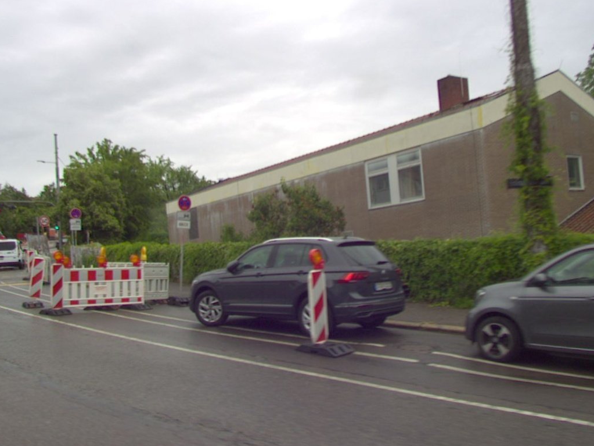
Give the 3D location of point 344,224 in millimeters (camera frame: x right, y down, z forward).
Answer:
(1375, 50, 17131)

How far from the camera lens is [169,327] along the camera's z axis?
1108cm

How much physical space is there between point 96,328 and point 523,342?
7634mm

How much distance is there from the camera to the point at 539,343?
7.24m

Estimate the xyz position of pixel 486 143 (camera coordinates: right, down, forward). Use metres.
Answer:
(6.83, -2.79, 21.36)

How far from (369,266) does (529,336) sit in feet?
9.24

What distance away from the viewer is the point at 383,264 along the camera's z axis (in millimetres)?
9688

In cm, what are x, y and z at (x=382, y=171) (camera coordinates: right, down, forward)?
(366, -215, 2528)

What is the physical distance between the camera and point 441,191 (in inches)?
896

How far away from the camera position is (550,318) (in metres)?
7.12

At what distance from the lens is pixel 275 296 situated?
9983mm

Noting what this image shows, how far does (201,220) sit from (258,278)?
28798 millimetres

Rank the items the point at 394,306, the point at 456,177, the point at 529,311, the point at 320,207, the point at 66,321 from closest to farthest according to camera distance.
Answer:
1. the point at 529,311
2. the point at 394,306
3. the point at 66,321
4. the point at 320,207
5. the point at 456,177

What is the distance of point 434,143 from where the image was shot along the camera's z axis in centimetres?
2294

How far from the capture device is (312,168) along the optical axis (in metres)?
28.9

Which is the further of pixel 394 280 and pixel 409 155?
pixel 409 155

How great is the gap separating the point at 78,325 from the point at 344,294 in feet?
18.8

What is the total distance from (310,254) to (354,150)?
18.5 meters

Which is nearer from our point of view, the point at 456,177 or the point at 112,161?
the point at 456,177

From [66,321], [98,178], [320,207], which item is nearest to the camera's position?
[66,321]

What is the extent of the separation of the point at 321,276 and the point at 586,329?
3.40 m

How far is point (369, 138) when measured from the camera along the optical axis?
29.3 metres

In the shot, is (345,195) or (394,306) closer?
(394,306)
